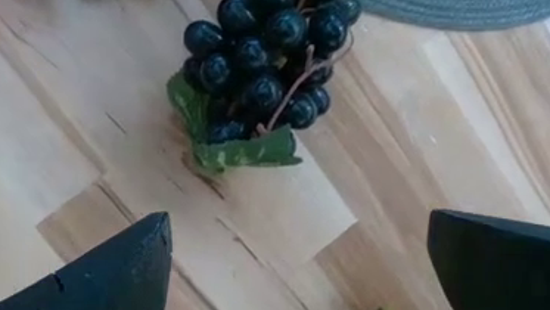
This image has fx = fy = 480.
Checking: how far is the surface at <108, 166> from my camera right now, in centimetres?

around 23.5 centimetres

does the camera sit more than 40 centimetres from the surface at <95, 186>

nope

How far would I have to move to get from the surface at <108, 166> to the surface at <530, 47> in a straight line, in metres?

around 0.254 metres

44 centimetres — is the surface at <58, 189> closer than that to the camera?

yep

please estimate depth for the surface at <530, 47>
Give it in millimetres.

around 292 millimetres

